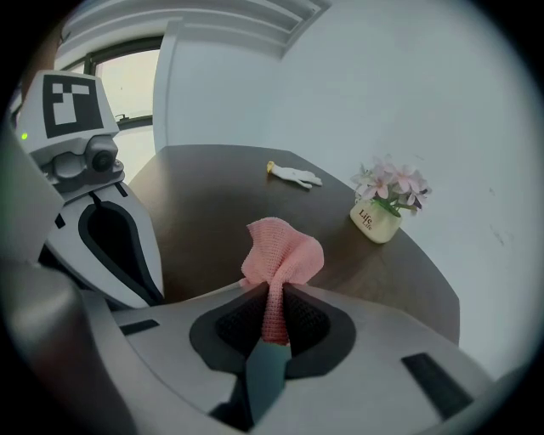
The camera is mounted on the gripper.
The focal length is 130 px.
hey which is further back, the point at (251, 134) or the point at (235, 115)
It's the point at (251, 134).

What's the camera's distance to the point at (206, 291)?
Roughly 12.6 cm from the viewpoint.

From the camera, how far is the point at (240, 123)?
Looks like 101.8 cm.

